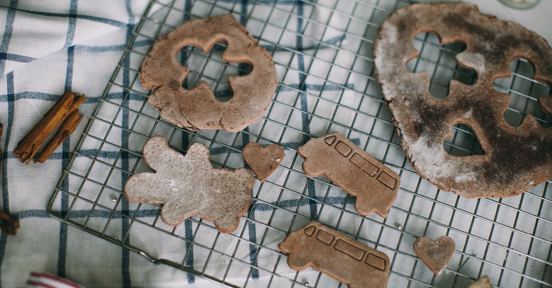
(1) What's the depth to the small heart shaped cookie at pixel <262, 159>? (Unit: mm) Return JSON.
Solution: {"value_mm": 415}
(2) The bus shaped cookie at pixel <336, 256> is how far from the camera? (Unit: mm) Return JSON.
Solution: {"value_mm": 397}
(3) Find the distance between the gingerbread man cookie at pixel <190, 185> and the camera. (Unit: mm) Return JSON.
Solution: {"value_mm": 403}
(4) the depth at the cinnamon stick at pixel <47, 126>? (Unit: mm) Return JSON.
Solution: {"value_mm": 413}
(5) Distance of the brown gingerbread dough at pixel <202, 95> from the lens? (Unit: mm) Return JSON.
Solution: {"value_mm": 425}
(6) how far away is the spot at <12, 45> from the camera in this shot
(Unit: mm) Return JSON.
Solution: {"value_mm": 426}
(7) what is distance of the spot at <350, 156> to the camera
(Unit: mm) Return JSON.
Solution: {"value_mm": 416}
